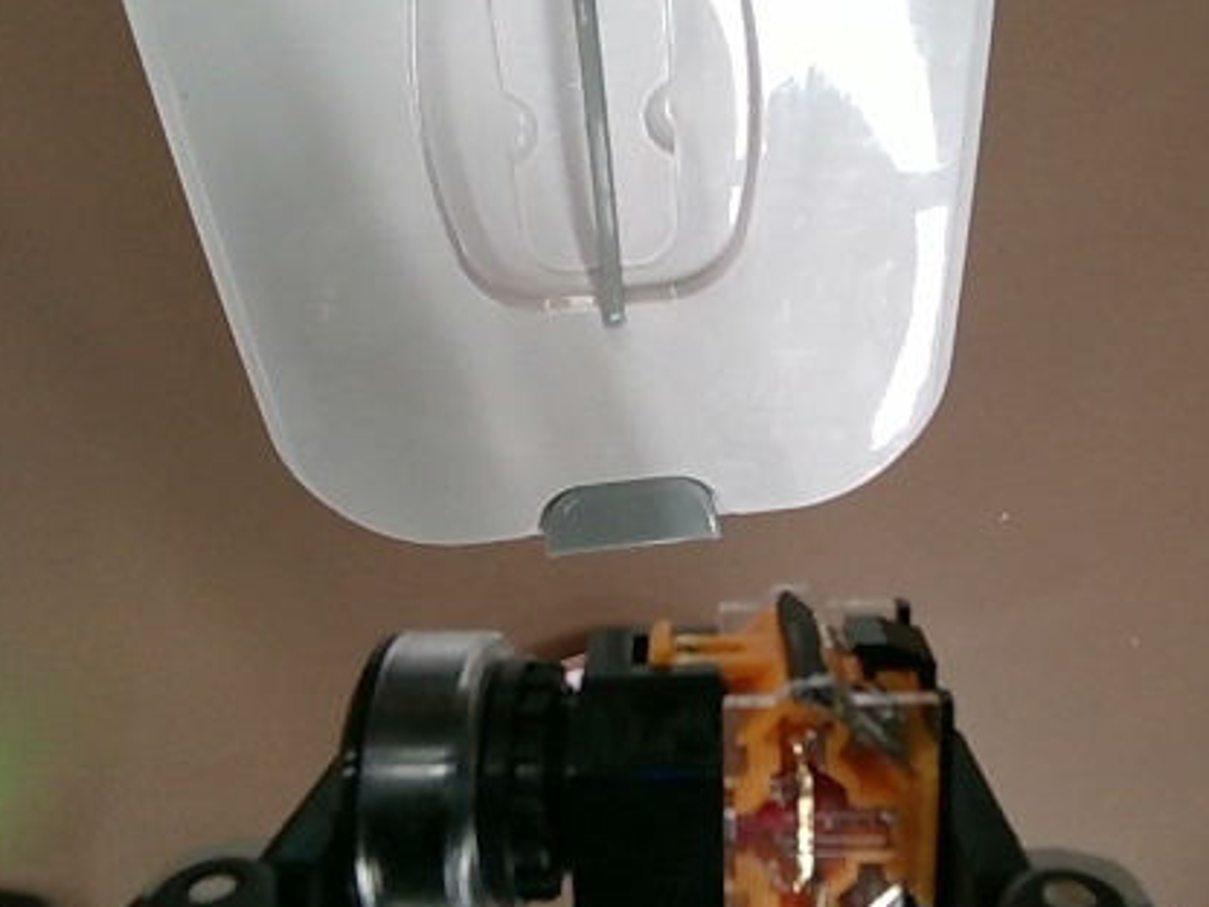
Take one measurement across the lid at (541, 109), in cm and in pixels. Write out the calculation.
True span ≈ 23.7 cm
Endpoints: (161, 109), (980, 109)
Span in pixels = 980 - 161 = 819 px
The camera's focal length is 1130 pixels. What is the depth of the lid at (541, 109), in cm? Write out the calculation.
Depth = focal length · true span / span in pixels = 1130 · 23.7 / 819 = 32.7 cm
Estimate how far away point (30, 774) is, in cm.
66.4
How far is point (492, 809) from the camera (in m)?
0.121
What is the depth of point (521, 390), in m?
0.381
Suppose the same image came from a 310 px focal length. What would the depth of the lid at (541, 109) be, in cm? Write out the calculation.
Depth = focal length · true span / span in pixels = 310 · 23.7 / 819 = 9.0 cm
